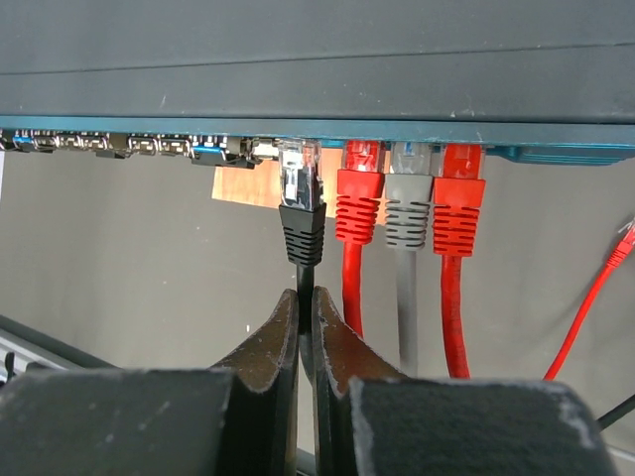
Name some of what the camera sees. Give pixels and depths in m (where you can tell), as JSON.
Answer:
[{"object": "black plug", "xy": [304, 203], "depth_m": 0.127}, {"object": "red plug", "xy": [359, 198], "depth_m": 0.119}, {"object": "cable", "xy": [306, 332]}, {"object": "switch", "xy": [317, 88], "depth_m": 0.109}]

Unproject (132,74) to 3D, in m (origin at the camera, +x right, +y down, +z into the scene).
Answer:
(-0.064, -0.057, 0.132)

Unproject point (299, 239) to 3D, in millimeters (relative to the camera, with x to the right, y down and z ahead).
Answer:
(-6, -1, 133)

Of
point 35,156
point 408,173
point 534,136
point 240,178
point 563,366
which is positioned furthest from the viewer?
point 35,156

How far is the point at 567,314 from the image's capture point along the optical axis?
0.338 metres

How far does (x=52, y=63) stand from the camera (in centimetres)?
14.7

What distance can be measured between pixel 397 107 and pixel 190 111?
0.218 ft

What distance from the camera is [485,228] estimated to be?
1.193ft

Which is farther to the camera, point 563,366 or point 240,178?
point 240,178

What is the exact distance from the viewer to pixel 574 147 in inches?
3.59

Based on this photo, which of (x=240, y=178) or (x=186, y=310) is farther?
(x=186, y=310)

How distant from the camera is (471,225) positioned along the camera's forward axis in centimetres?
11.0

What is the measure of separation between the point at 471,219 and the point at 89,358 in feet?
2.134

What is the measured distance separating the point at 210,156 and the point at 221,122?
17mm

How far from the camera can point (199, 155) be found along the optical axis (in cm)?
13.8

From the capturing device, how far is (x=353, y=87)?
105mm

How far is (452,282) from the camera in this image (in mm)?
117

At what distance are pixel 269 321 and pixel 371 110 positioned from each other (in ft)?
0.206
